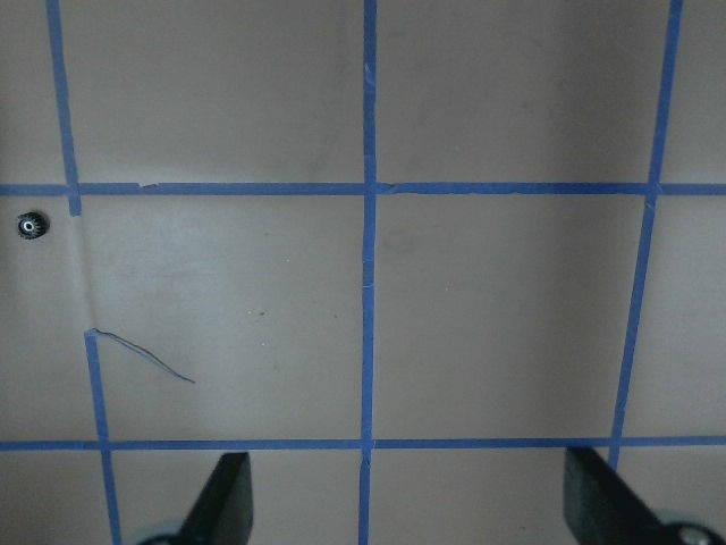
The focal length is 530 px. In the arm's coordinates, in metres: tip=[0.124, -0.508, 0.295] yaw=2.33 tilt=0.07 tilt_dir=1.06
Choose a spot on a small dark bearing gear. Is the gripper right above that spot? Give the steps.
Small dark bearing gear: pixel (31, 224)
Where the gripper would land: (373, 280)
Error right in the image ≈ -0.284 m
Error up in the image ≈ 0.057 m
Image right, in the arm's axes = (cos(yaw), sin(yaw)) = (cos(2.33), sin(2.33)) = (-0.688, 0.725)
Image up, in the arm's axes = (-sin(yaw), cos(yaw)) = (-0.725, -0.688)
Move = error right × image right + error up × image up = -0.284 × (-0.688, 0.725) + 0.057 × (-0.725, -0.688) = (0.154, -0.245) m
New position = tip + move = (0.124, -0.508) + (0.154, -0.245) = (0.278, -0.753) m
Length of the move = √(0.154² + (-0.245)²) = 0.289 m
Lined up (within 0.02 m)? 0.289 ≥ 0.02, so no
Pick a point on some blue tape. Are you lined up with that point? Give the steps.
Blue tape: pixel (66, 136)
Where the gripper would land: (373, 280)
Error right in the image ≈ -0.247 m
Error up in the image ≈ 0.127 m
Image right, in the arm's axes = (cos(yaw), sin(yaw)) = (cos(2.33), sin(2.33)) = (-0.688, 0.725)
Image up, in the arm's axes = (-sin(yaw), cos(yaw)) = (-0.725, -0.688)
Move = error right × image right + error up × image up = -0.247 × (-0.688, 0.725) + 0.127 × (-0.725, -0.688) = (0.078, -0.266) m
New position = tip + move = (0.124, -0.508) + (0.078, -0.266) = (0.202, -0.774) m
Length of the move = √(0.078² + (-0.266)²) = 0.277 m
Lined up (within 0.02 m)? 0.277 ≥ 0.02, so no
